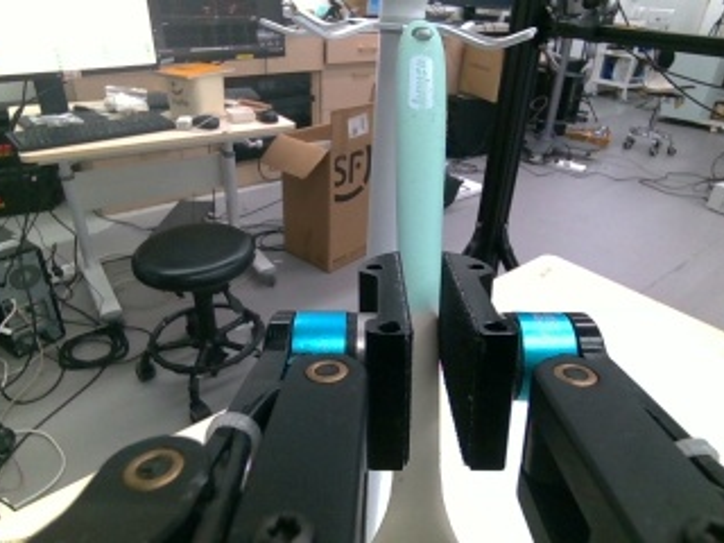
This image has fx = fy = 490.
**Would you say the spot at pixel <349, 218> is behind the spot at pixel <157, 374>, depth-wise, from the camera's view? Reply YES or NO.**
YES

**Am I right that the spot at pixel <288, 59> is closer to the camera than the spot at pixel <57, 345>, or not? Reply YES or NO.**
NO

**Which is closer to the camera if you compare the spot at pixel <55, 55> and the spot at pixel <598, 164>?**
The spot at pixel <55, 55>

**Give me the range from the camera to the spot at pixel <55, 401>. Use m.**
About 1.42 m

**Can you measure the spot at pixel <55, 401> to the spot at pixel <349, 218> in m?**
About 1.21 m

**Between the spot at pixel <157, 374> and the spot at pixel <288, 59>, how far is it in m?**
About 1.90 m

